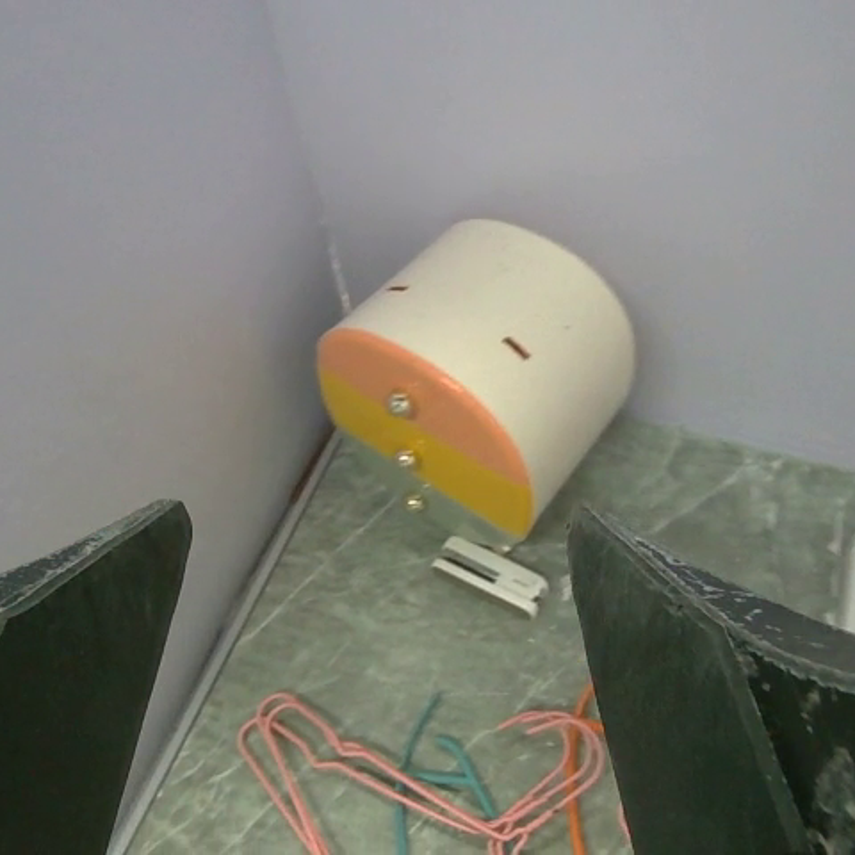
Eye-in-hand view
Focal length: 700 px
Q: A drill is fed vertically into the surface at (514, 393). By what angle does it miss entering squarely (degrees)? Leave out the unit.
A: 38
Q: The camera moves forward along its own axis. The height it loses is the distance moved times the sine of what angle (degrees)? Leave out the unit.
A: 54
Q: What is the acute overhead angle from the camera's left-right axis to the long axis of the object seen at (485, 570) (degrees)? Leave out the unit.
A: 30
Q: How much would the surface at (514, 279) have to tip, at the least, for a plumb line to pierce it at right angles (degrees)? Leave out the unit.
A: 8
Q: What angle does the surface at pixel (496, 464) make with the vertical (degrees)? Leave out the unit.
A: 3
